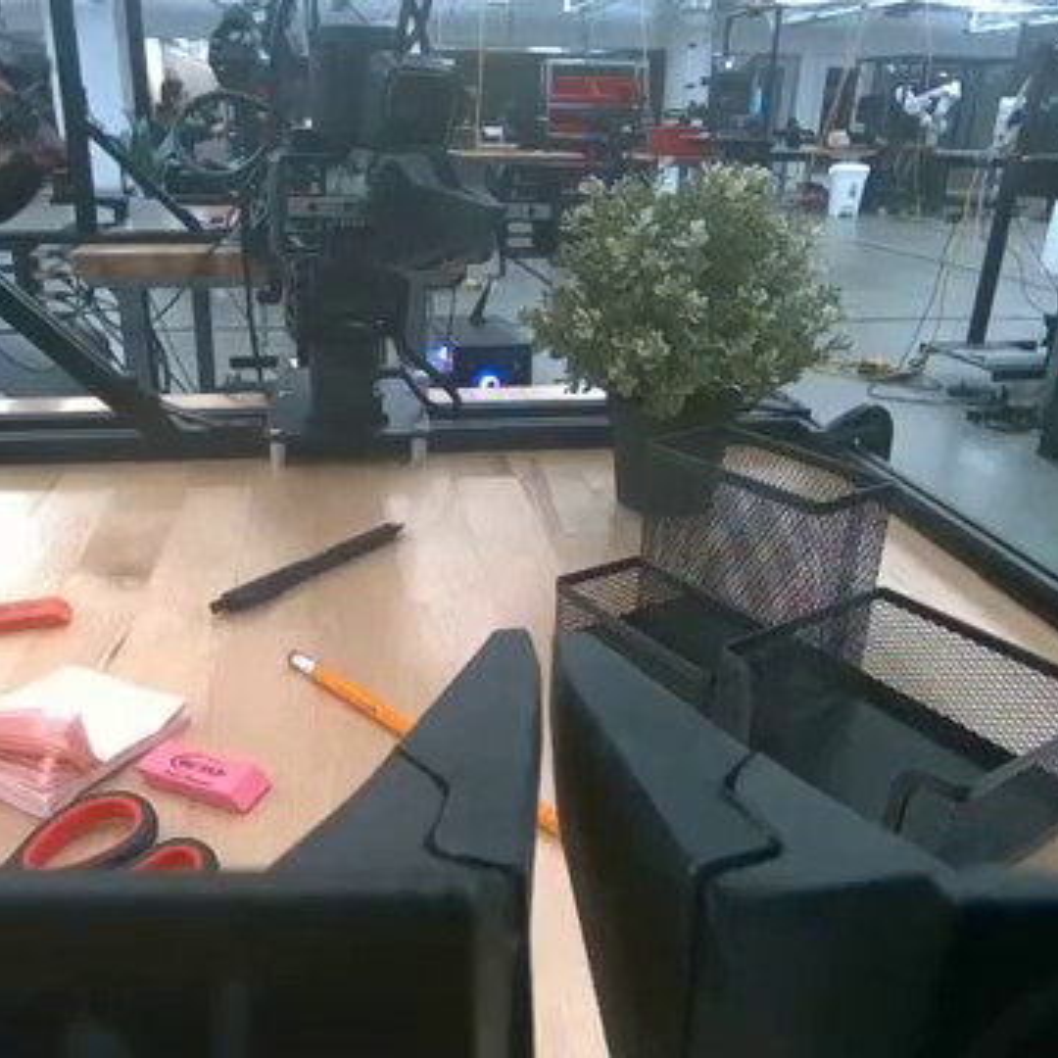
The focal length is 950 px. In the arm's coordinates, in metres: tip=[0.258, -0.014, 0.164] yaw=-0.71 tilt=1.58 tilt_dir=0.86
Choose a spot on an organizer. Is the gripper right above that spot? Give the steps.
Organizer: at (815, 692)
Spot straight below the gripper: below the image
Gap right in the image ≈ 0.142 m
Gap up in the image ≈ 0.262 m
Image right, in the arm's axes = (cos(yaw), sin(yaw)) = (cos(-0.71), sin(-0.71)) = (0.758, -0.652)
Image up, in the arm's axes = (-sin(yaw), cos(yaw)) = (0.652, 0.758)
Move = gap right × image right + gap up × image up = 0.142 × (0.758, -0.652) + 0.262 × (0.652, 0.758) = (0.278, 0.106) m
New position = tip + move = (0.258, -0.014) + (0.278, 0.106) = (0.536, 0.092) m
Length of the move = √(0.278² + 0.106²) = 0.298 m
Lined up (within 0.02 m)? 0.298 ≥ 0.02, so no
